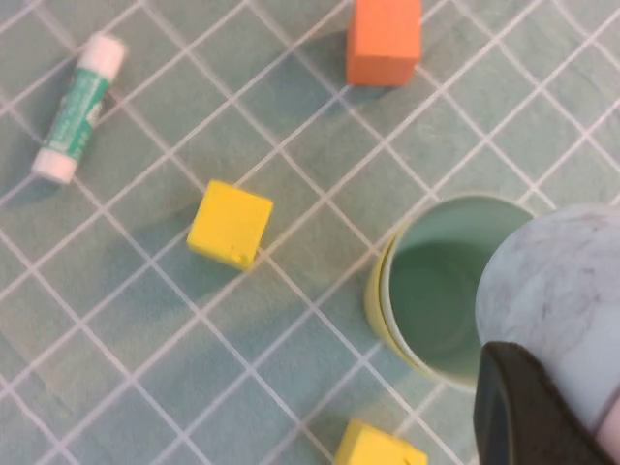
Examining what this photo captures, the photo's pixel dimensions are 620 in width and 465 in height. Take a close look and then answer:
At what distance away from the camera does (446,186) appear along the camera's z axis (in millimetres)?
349

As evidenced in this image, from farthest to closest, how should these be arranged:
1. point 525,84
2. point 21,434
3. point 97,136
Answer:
1. point 525,84
2. point 97,136
3. point 21,434

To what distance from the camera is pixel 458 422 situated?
1.065 feet

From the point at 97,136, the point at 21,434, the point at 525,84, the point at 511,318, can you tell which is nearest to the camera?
the point at 511,318

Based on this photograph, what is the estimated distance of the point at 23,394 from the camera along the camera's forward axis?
12.11 inches

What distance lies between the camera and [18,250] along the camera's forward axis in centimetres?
32.2

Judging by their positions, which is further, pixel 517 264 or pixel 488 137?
pixel 488 137

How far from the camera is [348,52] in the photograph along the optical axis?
0.35 metres

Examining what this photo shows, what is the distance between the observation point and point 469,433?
324 mm

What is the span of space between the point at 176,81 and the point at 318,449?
8.79 inches

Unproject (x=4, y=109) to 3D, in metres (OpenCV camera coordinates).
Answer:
(-0.174, -0.074, 0.336)

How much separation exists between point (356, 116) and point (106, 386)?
206 mm

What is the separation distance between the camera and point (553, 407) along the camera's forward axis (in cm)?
8.8

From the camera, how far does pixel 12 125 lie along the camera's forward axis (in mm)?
335

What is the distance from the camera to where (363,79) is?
0.35 m

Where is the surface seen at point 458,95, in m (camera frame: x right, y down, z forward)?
(0.089, -0.088, 0.361)

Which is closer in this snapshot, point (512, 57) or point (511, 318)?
point (511, 318)

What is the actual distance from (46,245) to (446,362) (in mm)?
224

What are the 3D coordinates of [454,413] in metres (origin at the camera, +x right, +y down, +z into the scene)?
(0.078, 0.095, 0.325)

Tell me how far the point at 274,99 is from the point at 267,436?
19.2cm

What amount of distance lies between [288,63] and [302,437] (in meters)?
0.22

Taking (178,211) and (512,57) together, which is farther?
(512,57)

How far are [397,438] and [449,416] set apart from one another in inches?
1.81
